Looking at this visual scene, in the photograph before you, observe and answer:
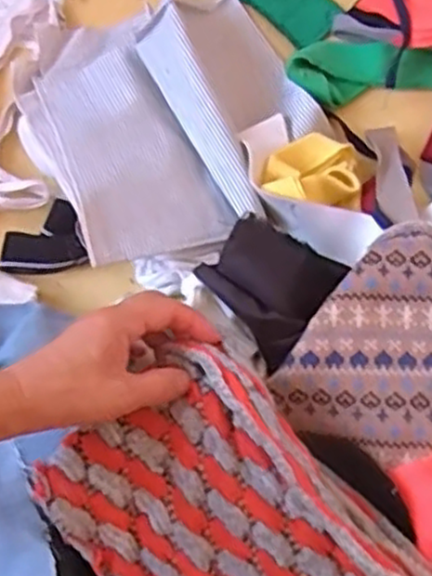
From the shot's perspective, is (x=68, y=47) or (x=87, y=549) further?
(x=68, y=47)

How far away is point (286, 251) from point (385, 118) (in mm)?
160

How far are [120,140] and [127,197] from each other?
0.164 feet

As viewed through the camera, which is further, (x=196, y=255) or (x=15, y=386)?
(x=196, y=255)

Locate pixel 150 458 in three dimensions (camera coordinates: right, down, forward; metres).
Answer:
(-0.040, 0.105, 0.468)

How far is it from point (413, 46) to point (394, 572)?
0.38 m

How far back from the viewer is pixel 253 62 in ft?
2.11

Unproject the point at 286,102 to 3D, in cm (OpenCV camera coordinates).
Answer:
(5.7, -14.9, 59.1)

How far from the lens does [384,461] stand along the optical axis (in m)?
0.47

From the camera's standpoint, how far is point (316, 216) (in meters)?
0.54

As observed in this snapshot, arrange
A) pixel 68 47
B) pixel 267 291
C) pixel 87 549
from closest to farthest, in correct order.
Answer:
pixel 87 549, pixel 267 291, pixel 68 47

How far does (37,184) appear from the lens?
589 mm

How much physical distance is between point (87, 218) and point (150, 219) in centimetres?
4.4

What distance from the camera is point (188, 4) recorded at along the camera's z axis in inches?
24.09

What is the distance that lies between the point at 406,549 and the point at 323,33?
0.41m

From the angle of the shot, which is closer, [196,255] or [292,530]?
[292,530]

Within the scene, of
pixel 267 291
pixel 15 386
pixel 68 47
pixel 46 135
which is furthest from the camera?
pixel 68 47

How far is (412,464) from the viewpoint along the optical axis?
462 mm

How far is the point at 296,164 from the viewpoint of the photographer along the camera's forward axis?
557 mm

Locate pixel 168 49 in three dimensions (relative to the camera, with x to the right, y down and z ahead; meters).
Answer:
(-0.037, -0.185, 0.577)

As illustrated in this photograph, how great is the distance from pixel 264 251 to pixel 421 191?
0.15m

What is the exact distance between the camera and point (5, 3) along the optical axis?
2.182ft

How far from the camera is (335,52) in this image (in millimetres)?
599
